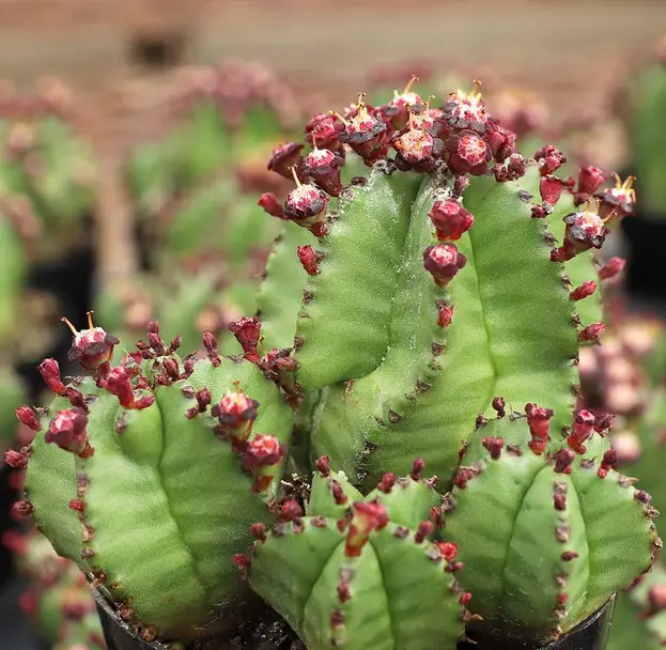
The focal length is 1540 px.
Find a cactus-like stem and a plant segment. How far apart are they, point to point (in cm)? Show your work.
Cactus-like stem: at (360, 567), depth ≈ 17.9 cm
Plant segment: at (431, 277), depth ≈ 19.2 cm
Gap across the image ≈ 3.5 cm
Depth gap = 19.2 − 17.9 = 1.3 cm
Total distance = √(gap across the image² + depth gap²) = √(3.5² + 1.3²) = 3.7 cm
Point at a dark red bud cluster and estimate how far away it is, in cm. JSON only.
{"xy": [538, 427], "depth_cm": 18.8}
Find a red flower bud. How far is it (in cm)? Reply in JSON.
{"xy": [366, 135], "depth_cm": 19.8}
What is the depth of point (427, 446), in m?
0.202
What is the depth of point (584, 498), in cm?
18.9
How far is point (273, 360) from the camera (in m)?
0.202
